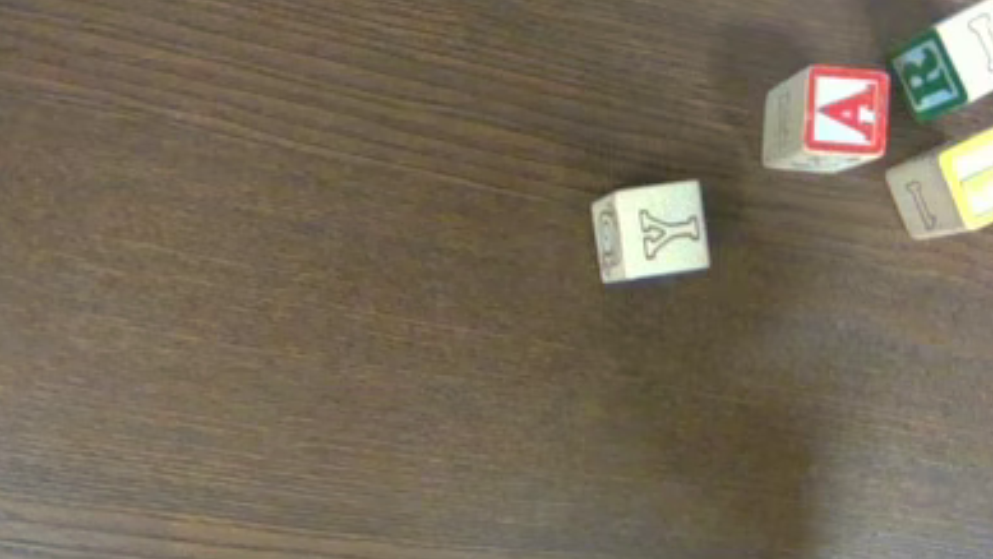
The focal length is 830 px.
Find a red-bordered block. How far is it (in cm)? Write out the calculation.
Location: (848, 90)
Opposite edges: (845, 151), (849, 69)
Apparent span = sqrt((849 - 845)^2 + (151 - 69)^2) = 82 px
Actual span: about 2.8 cm
Depth = focal length * actual span / apparent span = 830 * 2.8 / 82 = 28.3 cm
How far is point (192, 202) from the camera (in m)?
0.302
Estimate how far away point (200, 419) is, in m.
0.304
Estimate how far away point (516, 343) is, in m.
0.311
